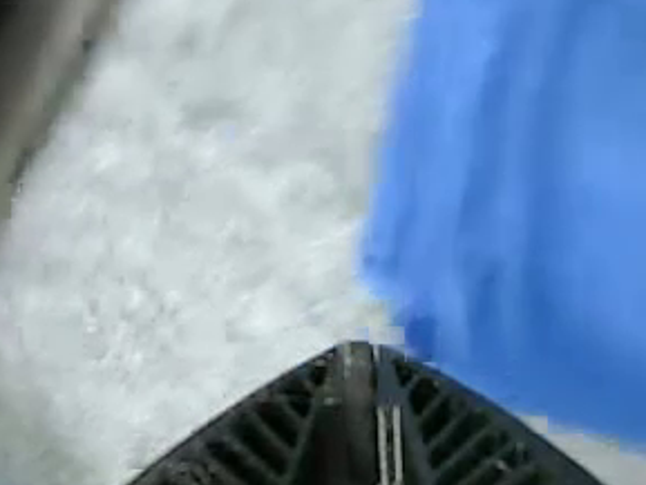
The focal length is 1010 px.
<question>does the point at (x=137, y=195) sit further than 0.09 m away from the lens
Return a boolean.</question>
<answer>True</answer>
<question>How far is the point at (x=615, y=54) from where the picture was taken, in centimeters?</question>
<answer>18 cm.</answer>
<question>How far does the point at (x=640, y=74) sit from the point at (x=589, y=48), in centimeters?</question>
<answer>1 cm.</answer>
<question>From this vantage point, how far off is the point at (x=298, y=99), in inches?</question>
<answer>7 in.</answer>
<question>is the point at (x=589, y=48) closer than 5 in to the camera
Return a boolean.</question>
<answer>False</answer>
